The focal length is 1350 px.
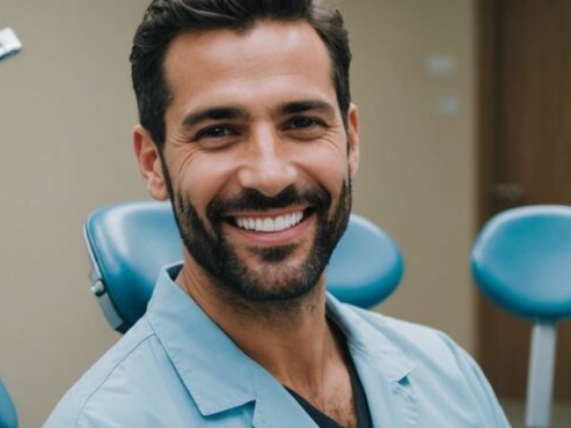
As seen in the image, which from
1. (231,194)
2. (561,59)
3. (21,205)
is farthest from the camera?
(561,59)

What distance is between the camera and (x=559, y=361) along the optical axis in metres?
5.18

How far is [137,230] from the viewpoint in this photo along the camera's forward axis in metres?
1.75

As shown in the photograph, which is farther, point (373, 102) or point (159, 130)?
point (373, 102)

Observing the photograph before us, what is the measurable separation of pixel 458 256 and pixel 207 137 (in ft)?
13.0

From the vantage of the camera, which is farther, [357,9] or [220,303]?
[357,9]

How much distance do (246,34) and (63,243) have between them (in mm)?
3171

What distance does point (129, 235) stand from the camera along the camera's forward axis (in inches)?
68.4

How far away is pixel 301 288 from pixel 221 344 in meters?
0.10

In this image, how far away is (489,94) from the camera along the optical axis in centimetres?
520

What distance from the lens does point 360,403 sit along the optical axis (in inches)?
57.1

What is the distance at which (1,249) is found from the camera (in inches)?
166

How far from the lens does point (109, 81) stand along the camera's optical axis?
4.58 m

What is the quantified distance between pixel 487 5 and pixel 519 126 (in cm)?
48

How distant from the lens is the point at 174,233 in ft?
5.80

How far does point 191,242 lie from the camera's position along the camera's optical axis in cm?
134

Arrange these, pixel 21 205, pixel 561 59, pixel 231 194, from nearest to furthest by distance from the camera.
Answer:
pixel 231 194
pixel 21 205
pixel 561 59

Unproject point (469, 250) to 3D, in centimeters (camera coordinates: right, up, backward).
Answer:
(71, -14, -516)

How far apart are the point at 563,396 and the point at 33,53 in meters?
2.41

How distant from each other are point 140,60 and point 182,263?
25 cm

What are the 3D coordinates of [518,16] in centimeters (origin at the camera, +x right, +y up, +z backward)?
(90, 76, -517)

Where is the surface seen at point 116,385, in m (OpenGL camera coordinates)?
(-0.16, -0.16, -1.26)

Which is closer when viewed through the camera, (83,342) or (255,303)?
(255,303)
